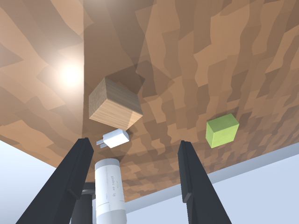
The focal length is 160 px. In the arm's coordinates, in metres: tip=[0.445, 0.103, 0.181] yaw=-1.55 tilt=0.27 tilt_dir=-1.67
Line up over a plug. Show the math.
Plug: pixel (114, 138)
Where the gripper would land: (116, 62)
Gap right in the picture ≈ -0.024 m
Gap up in the picture ≈ -0.131 m
Picture right, in the arm's axes = (cos(yaw), sin(yaw)) = (cos(-1.55), sin(-1.55)) = (0.021, -1.000)
Picture up, in the arm's axes = (-sin(yaw), cos(yaw)) = (1.000, 0.021)
Move = gap right * picture right + gap up * picture up = -0.024 * (0.021, -1.000) + (-0.131) * (1.000, 0.021) = (-0.132, 0.021) m
Target = tip + move = (0.445, 0.103) + (-0.132, 0.021) = (0.313, 0.124) m
Length of the move = sqrt((-0.132)^2 + 0.021^2) = 0.134 m
Lined up already (within 0.02 m)? 0.134 >= 0.02, so no
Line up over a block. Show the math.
Block: pixel (114, 105)
Where the gripper would land: (116, 62)
Gap right in the picture ≈ -0.012 m
Gap up in the picture ≈ -0.029 m
Picture right, in the arm's axes = (cos(yaw), sin(yaw)) = (cos(-1.55), sin(-1.55)) = (0.021, -1.000)
Picture up, in the arm's axes = (-sin(yaw), cos(yaw)) = (1.000, 0.021)
Move = gap right * picture right + gap up * picture up = -0.012 * (0.021, -1.000) + (-0.029) * (1.000, 0.021) = (-0.029, 0.011) m
Target = tip + move = (0.445, 0.103) + (-0.029, 0.011) = (0.416, 0.114) m
Length of the move = sqrt((-0.029)^2 + 0.011^2) = 0.031 m
Lined up already (within 0.02 m)? 0.031 >= 0.02, so no
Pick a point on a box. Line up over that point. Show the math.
Box: pixel (221, 130)
Where the gripper would land: (116, 62)
Gap right in the picture ≈ 0.178 m
Gap up in the picture ≈ -0.154 m
Picture right, in the arm's axes = (cos(yaw), sin(yaw)) = (cos(-1.55), sin(-1.55)) = (0.021, -1.000)
Picture up, in the arm's axes = (-sin(yaw), cos(yaw)) = (1.000, 0.021)
Move = gap right * picture right + gap up * picture up = 0.178 * (0.021, -1.000) + (-0.154) * (1.000, 0.021) = (-0.150, -0.181) m
Target = tip + move = (0.445, 0.103) + (-0.150, -0.181) = (0.295, -0.078) m
Length of the move = sqrt((-0.150)^2 + (-0.181)^2) = 0.235 m
Lined up already (within 0.02 m)? 0.235 >= 0.02, so no
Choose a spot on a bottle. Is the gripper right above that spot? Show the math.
Bottle: pixel (109, 192)
Where the gripper would land: (116, 62)
Gap right in the picture ≈ -0.051 m
Gap up in the picture ≈ -0.221 m
Picture right, in the arm's axes = (cos(yaw), sin(yaw)) = (cos(-1.55), sin(-1.55)) = (0.021, -1.000)
Picture up, in the arm's axes = (-sin(yaw), cos(yaw)) = (1.000, 0.021)
Move = gap right * picture right + gap up * picture up = -0.051 * (0.021, -1.000) + (-0.221) * (1.000, 0.021) = (-0.222, 0.046) m
Target = tip + move = (0.445, 0.103) + (-0.222, 0.046) = (0.223, 0.149) m
Length of the move = sqrt((-0.222)^2 + 0.046^2) = 0.227 m
Lined up (within 0.02 m)? 0.227 >= 0.02, so no
